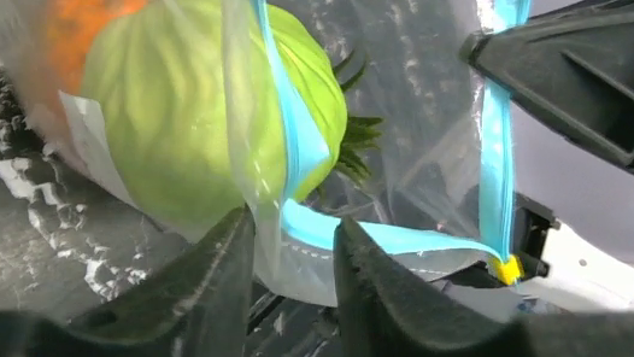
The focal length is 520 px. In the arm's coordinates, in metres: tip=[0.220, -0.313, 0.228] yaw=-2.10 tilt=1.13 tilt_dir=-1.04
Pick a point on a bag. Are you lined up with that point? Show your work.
Bag: at (174, 35)
Where the gripper would land if it went straight down: (264, 218)
Error right in the image ~ -0.009 m
Error up in the image ~ 0.061 m
Image right, in the arm's axes = (cos(yaw), sin(yaw)) = (cos(-2.10), sin(-2.10)) = (-0.505, -0.863)
Image up, in the arm's axes = (-sin(yaw), cos(yaw)) = (0.863, -0.505)
Move = error right * image right + error up * image up = -0.009 * (-0.505, -0.863) + 0.061 * (0.863, -0.505) = (0.057, -0.023) m
New position = tip + move = (0.220, -0.313) + (0.057, -0.023) = (0.277, -0.336) m
Length of the move = sqrt(0.057**2 + (-0.023)**2) = 0.061 m
Lined up (within 0.02 m)? 0.061 >= 0.02, so no
